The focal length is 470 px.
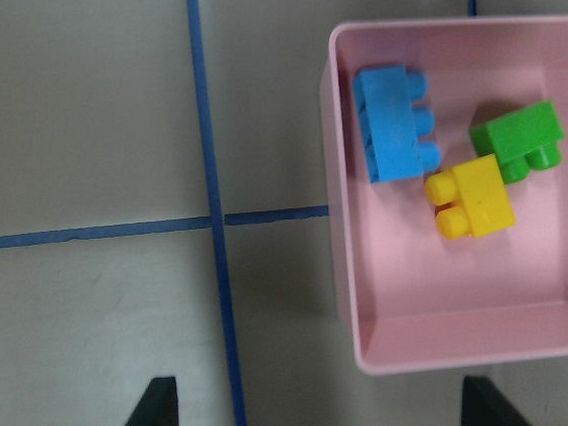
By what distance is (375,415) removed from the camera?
427mm

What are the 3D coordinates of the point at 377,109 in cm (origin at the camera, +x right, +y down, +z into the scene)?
(7.6, -8.5, 38.1)

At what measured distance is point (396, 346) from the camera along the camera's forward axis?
353mm

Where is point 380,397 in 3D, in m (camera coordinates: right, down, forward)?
(0.088, 0.169, 0.427)

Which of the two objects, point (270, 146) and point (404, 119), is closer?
point (404, 119)

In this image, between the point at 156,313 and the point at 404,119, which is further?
the point at 156,313

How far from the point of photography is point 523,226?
429 millimetres

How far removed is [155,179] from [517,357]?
31.5cm

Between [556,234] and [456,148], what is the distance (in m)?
0.125

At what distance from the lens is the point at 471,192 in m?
0.388

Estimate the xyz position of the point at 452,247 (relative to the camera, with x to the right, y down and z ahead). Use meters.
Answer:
(0.153, 0.031, 0.424)

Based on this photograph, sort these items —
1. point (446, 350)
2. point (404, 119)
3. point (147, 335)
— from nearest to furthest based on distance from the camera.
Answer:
point (446, 350), point (404, 119), point (147, 335)

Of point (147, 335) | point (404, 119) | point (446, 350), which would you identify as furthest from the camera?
point (147, 335)

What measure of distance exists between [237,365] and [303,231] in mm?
133

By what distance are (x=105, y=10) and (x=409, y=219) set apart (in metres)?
0.319

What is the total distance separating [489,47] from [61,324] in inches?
16.56

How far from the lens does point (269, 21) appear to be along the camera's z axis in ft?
1.340

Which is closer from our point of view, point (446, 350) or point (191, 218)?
point (446, 350)

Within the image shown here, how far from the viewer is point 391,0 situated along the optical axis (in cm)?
41.6

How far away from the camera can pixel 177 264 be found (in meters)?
0.409

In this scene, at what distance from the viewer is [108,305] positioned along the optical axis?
405 millimetres

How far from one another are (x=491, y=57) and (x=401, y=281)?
0.206m

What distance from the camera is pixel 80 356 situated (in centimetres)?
40.4
